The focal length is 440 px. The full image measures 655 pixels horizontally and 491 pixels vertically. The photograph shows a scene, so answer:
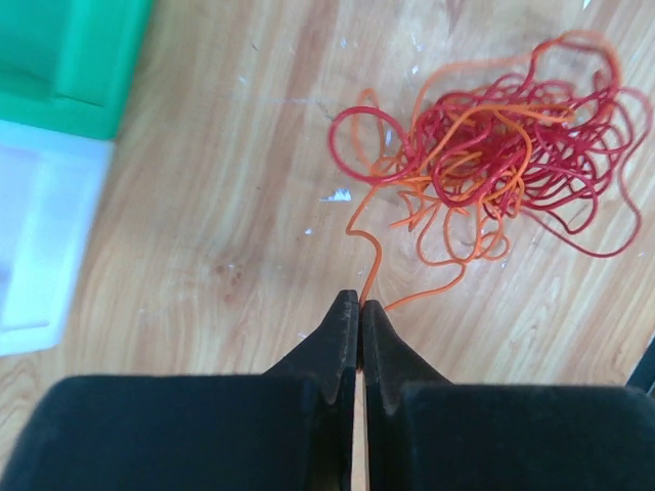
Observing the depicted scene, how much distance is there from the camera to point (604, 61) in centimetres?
22.9

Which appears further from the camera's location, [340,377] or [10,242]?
[10,242]

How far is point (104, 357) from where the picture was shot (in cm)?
29.1

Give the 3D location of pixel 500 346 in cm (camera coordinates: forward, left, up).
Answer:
(27.9, -11.3, -6.6)

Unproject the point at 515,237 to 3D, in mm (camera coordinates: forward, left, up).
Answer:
(259, -114, 5)

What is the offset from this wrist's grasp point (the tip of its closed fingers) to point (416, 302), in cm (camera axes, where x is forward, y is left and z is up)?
(12.4, -4.4, -1.5)

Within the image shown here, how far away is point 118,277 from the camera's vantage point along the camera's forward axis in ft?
0.901

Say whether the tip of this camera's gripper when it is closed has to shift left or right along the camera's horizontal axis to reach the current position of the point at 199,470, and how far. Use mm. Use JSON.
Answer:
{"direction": "left", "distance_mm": 20}

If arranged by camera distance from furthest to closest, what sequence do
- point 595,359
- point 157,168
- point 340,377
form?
point 595,359 > point 157,168 > point 340,377

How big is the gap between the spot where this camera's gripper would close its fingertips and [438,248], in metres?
0.128

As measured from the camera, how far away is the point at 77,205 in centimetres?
22.7

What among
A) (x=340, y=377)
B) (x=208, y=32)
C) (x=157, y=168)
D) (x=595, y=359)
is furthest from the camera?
(x=595, y=359)

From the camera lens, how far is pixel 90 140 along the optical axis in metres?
0.215

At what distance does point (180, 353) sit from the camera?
28.8 cm

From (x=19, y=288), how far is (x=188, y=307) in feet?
0.279

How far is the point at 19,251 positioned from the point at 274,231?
0.408ft

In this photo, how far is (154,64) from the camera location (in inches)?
9.43

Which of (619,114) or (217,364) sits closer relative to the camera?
(619,114)

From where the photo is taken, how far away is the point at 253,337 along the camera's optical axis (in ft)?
0.929

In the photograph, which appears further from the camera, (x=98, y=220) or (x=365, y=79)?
(x=98, y=220)

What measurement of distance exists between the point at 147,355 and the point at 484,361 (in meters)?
0.218

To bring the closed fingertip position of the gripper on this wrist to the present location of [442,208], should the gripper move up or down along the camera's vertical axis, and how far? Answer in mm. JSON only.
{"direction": "up", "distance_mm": 42}

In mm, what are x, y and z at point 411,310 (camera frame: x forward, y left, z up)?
(274, -53, -41)

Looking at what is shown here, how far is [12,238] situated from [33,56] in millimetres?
103

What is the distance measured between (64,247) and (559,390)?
0.821ft

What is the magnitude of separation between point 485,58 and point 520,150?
61 mm

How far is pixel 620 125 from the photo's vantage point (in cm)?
23.7
